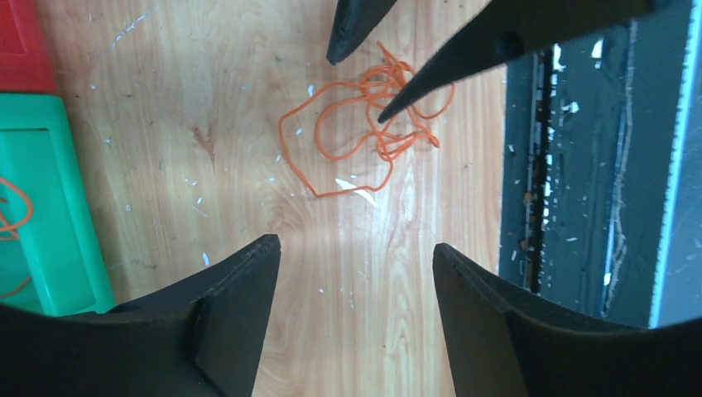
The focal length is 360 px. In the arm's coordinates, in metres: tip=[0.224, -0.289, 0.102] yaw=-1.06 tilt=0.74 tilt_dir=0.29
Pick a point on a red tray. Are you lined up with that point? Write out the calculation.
Red tray: pixel (25, 62)
Spot straight below the gripper: (330, 207)
Error right in the picture ≈ -0.141 m
Error up in the picture ≈ 0.076 m
Picture right, in the arm's axes = (cos(yaw), sin(yaw)) = (cos(-1.06), sin(-1.06)) = (0.489, -0.872)
Picture up, in the arm's axes = (-sin(yaw), cos(yaw)) = (0.872, 0.489)
Move = error right × picture right + error up × picture up = -0.141 × (0.489, -0.872) + 0.076 × (0.872, 0.489) = (-0.003, 0.160) m
Target = tip + move = (0.224, -0.289) + (-0.003, 0.160) = (0.221, -0.129) m
Distance to move = √((-0.003)² + 0.160²) = 0.160 m
Lined up (within 0.02 m)? 0.160 ≥ 0.02, so no
